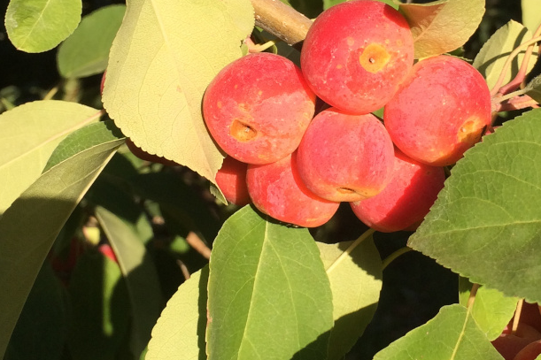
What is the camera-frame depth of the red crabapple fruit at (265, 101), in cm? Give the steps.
Edges: (259, 52), (258, 164)
Actual size across the line of sight: about 2.9 cm
Apparent size = sqrt((259 - 258)^2 + (164 - 52)^2) = 112 px
Focal length: about 960 px
Distance from the camera = focal length * actual size / apparent size = 960 * 2.9 / 112 = 24.9 cm
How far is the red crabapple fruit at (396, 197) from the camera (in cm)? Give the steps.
Edges: (427, 164), (373, 229)
Actual size across the line of sight: about 2.3 cm
Apparent size = sqrt((427 - 373)^2 + (229 - 164)^2) = 85 px
Distance from the camera = focal length * actual size / apparent size = 960 * 2.3 / 85 = 26.0 cm
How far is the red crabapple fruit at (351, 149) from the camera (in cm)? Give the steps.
Edges: (295, 156), (394, 156)
Actual size across the line of sight: about 2.6 cm
Apparent size = 394 - 295 = 99 px
Distance from the camera = focal length * actual size / apparent size = 960 * 2.6 / 99 = 25.2 cm
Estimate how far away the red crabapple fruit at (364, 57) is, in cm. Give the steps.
Edges: (357, 0), (357, 115)
Actual size across the line of sight: about 3.0 cm
Apparent size = 115 - 0 = 115 px
Distance from the camera = focal length * actual size / apparent size = 960 * 3.0 / 115 = 25.0 cm
